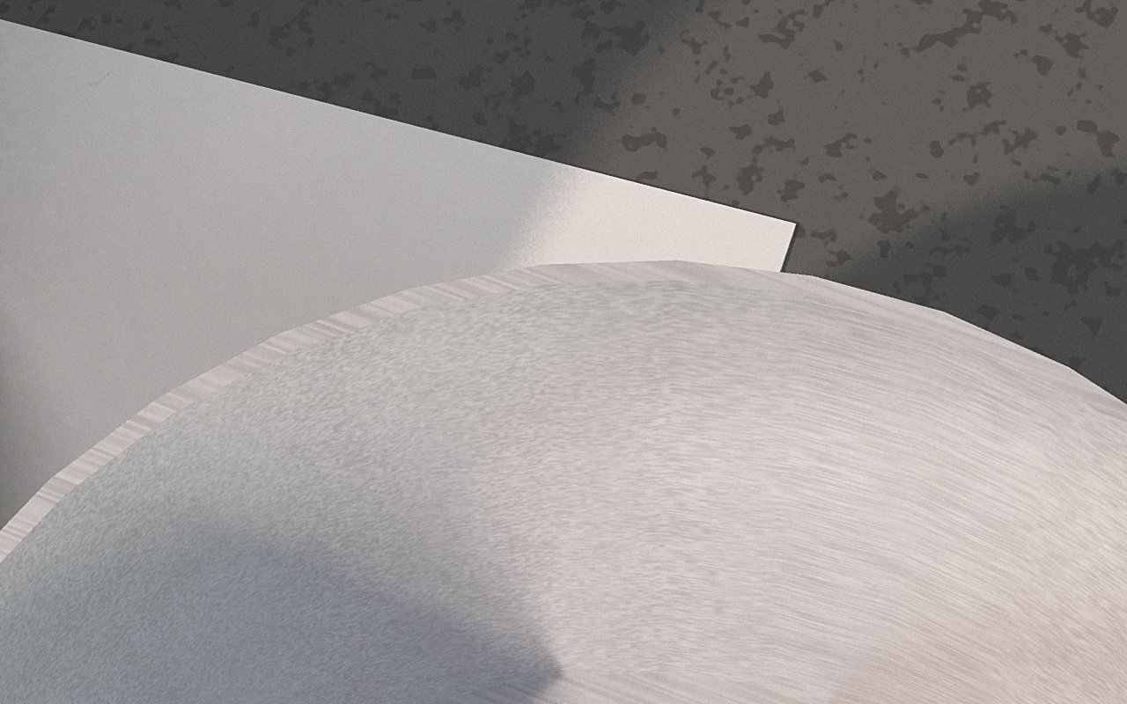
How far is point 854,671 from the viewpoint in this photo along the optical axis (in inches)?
22.79

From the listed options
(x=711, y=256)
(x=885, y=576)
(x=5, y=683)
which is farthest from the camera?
(x=711, y=256)

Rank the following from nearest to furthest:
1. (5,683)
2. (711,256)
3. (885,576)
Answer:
(5,683) < (885,576) < (711,256)

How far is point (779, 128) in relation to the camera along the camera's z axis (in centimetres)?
64.8

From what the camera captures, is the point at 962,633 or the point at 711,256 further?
the point at 711,256

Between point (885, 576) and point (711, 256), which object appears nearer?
point (885, 576)

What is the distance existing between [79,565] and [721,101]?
190mm

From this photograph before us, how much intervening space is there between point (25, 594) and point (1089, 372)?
0.205m

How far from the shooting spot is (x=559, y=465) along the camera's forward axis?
1.765 ft

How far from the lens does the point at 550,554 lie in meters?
0.560

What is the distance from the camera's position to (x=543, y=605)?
22.53 inches

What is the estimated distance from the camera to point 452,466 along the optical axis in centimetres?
53.2

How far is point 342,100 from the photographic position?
65.2 cm

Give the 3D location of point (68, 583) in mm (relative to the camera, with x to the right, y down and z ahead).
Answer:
(-63, 30, 498)

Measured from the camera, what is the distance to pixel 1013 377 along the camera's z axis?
49.4 cm

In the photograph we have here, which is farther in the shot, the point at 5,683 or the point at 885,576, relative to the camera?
the point at 885,576

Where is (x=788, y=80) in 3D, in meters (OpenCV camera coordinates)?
(0.038, -0.046, 0.653)

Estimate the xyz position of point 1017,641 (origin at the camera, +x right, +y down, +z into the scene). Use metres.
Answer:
(0.064, 0.041, 0.547)

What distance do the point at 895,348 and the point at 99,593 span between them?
108 millimetres

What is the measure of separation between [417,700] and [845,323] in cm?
12.0

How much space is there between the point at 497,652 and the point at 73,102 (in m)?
0.132

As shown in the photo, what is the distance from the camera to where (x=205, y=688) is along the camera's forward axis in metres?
0.549

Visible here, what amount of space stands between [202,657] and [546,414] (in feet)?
0.200
